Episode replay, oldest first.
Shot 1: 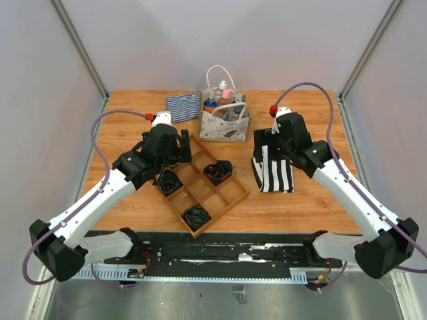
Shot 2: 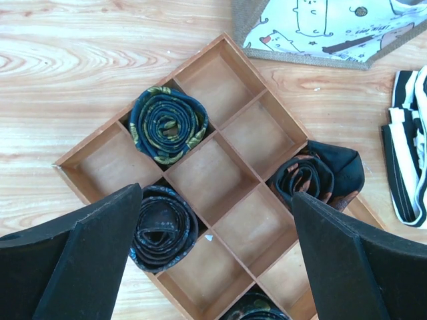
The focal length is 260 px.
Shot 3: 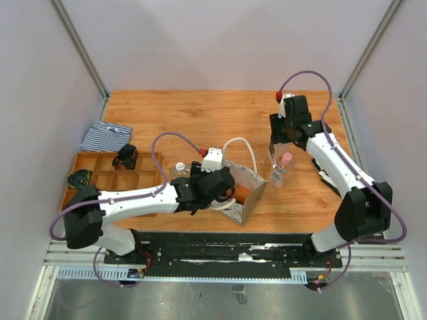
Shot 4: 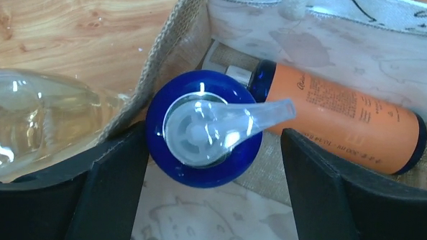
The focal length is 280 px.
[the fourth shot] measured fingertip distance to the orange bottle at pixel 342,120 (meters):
0.112
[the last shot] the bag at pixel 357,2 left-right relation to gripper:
right
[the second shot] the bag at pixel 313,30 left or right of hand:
right
